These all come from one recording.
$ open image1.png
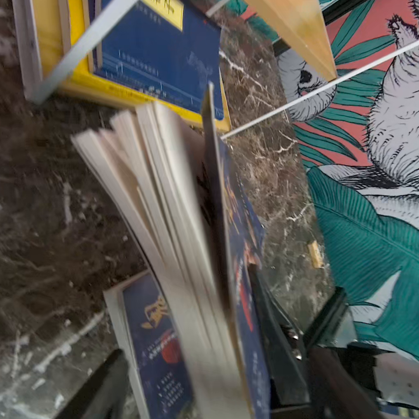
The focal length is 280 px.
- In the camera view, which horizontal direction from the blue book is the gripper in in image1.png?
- Right
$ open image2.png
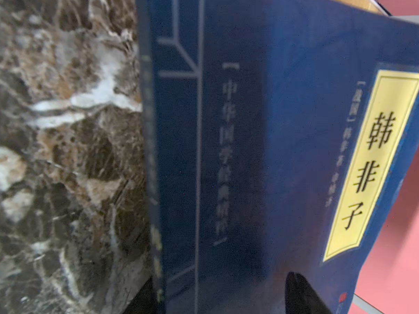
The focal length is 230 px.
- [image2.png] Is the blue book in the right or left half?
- Right
